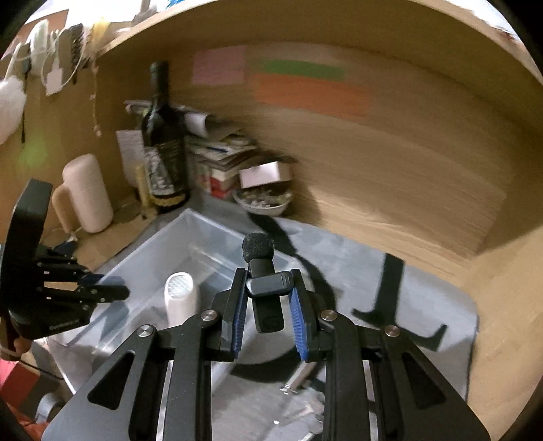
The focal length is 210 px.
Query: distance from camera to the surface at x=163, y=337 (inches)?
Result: Around 2.7 in.
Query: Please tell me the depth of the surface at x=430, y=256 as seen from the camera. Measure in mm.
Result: Around 333 mm.
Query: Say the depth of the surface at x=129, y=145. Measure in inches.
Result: Around 14.2 in.
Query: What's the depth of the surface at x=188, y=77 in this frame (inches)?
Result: Around 15.3 in.
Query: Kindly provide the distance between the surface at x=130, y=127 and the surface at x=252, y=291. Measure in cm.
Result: Around 48.0 cm.
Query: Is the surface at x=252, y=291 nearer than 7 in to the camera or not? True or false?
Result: True.
